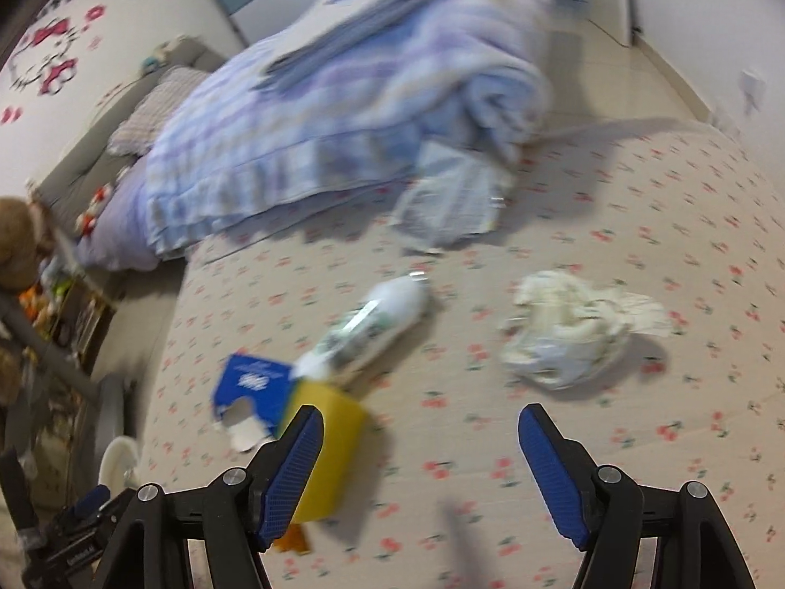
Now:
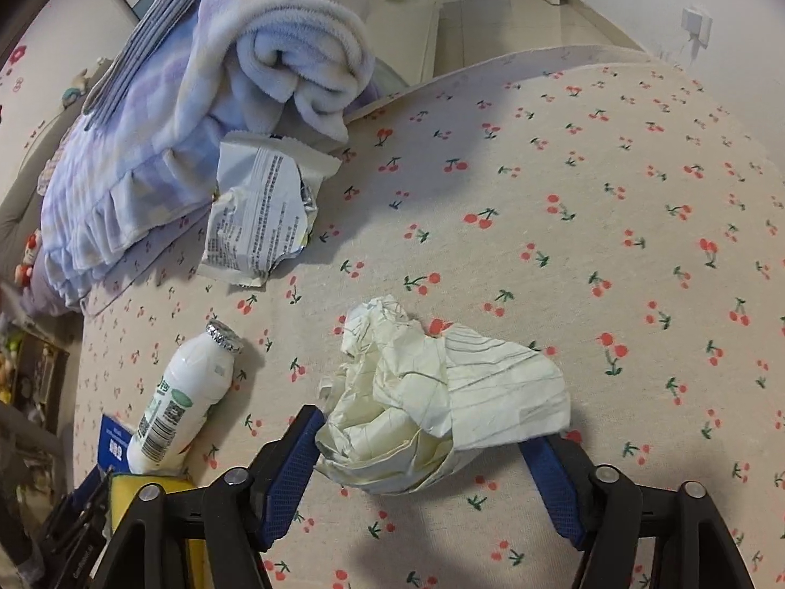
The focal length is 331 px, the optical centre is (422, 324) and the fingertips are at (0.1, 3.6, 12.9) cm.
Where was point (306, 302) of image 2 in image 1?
[485, 269]
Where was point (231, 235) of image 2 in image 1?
[426, 211]
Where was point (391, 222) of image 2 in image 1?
[542, 226]
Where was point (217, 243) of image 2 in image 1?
[407, 215]
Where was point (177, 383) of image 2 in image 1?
[385, 308]
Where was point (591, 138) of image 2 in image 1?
[667, 192]
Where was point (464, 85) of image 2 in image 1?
[583, 137]
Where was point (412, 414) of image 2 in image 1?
[603, 322]
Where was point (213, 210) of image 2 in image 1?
[409, 189]
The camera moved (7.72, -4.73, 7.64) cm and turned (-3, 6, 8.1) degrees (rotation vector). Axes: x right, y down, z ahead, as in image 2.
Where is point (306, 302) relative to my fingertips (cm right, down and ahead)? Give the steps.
In image 1: (485, 269)
Lens distortion: small
Corrected for the turn = (485, 269) rotated by (3, -6, -8.1) degrees = (441, 246)
Shift in x = 441 − 306 = 135 px
Pixels from centre = 441 − 422 = 19 px
Depth = (focal length × move right − pixels from centre × move ahead) ÷ shift = (331 × 7.72 − 19 × 7.64) ÷ 135 = (2555.32 − 145.16) ÷ 135 = 2410.16 ÷ 135 = 17.9 cm
Right of the camera ≈ -6.6 cm
Down from the camera ≈ -1.3 cm
From the fingertips = (right, down, depth) − fingertips = (-6.6, -1.3, 17.9) − (0.1, 3.6, 12.9) = (-6.7, -4.9, 5.0) cm
Would closing now pinch that exact spot? no
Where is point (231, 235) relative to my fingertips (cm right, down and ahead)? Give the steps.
In image 1: (426, 211)
Lens distortion: too large to triangulate
Depth by eye ≈ 17.0 cm
Right of the camera ≈ -11.6 cm
Down from the camera ≈ -5.4 cm
From the fingertips = (right, down, depth) − fingertips = (-11.6, -5.4, 17.0) − (0.1, 3.6, 12.9) = (-11.7, -9.0, 4.1) cm
Would closing now pinch that exact spot? no
